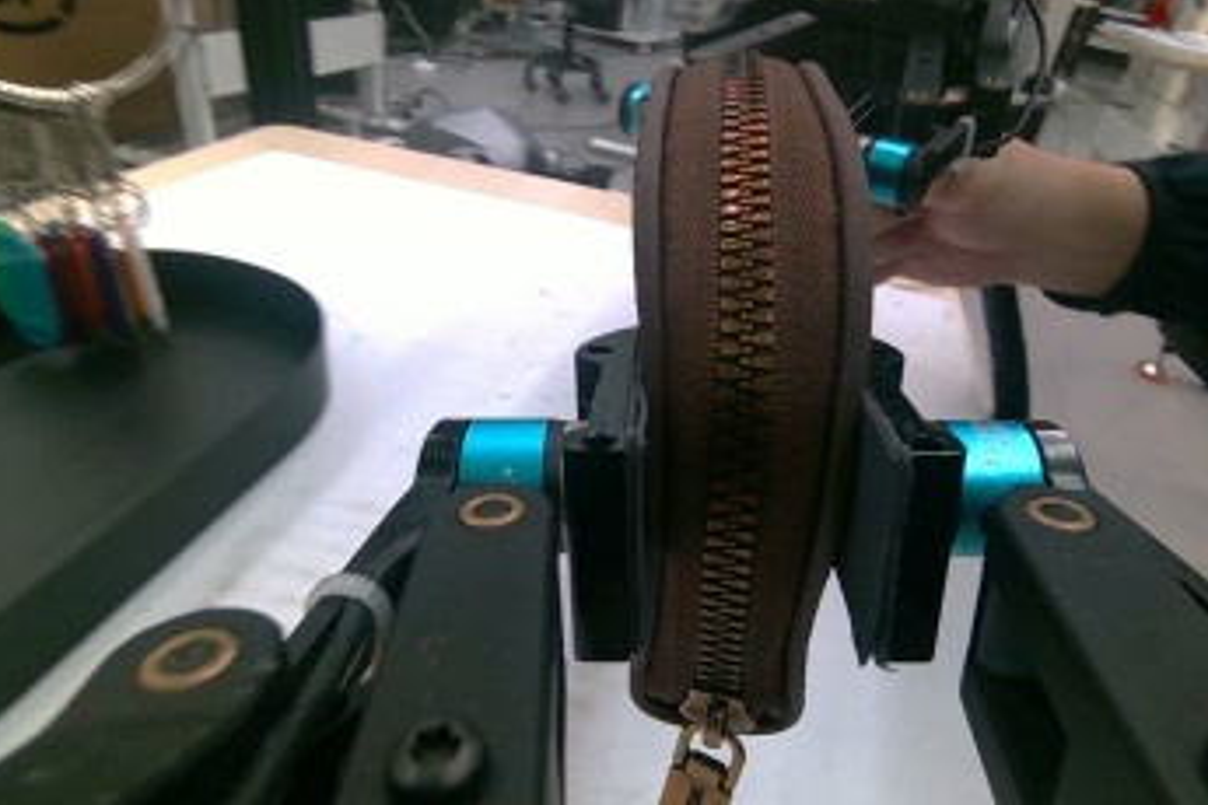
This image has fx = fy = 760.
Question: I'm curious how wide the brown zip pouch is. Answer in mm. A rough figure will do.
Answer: 23 millimeters

